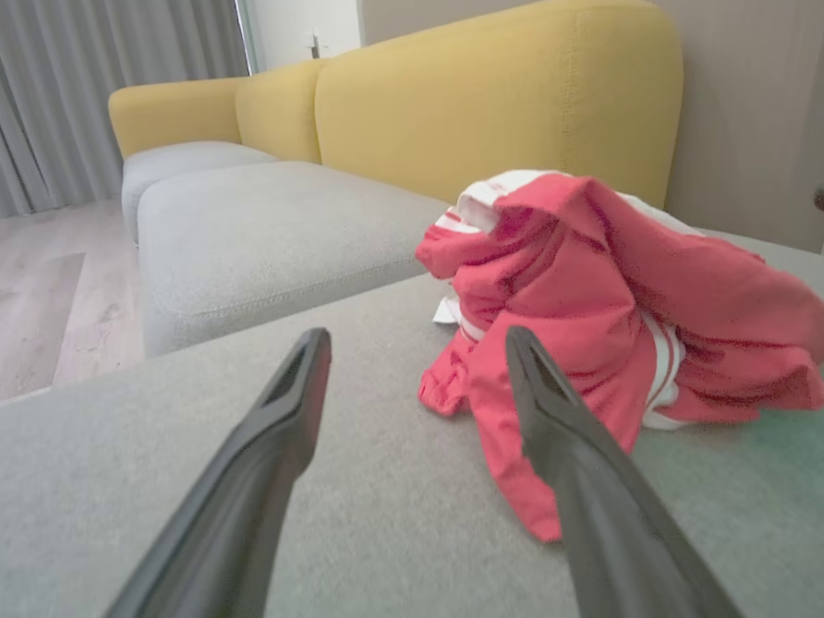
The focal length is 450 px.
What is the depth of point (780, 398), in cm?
22.1
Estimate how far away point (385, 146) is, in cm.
115.1
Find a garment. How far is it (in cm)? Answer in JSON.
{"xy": [687, 334], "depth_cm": 22.6}
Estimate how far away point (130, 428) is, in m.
0.273
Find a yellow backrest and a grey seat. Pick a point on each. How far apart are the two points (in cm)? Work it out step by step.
Yellow backrest: pixel (536, 85), depth ≈ 69.9 cm
Grey seat: pixel (272, 237), depth ≈ 67.8 cm
Gap in the image plane ≈ 46.9 cm
Depth gap = 69.9 - 67.8 = 2.1 cm
Total distance = √(gap in the image plane² + depth gap²) = √(46.9² + 2.1²) = 46.9 cm
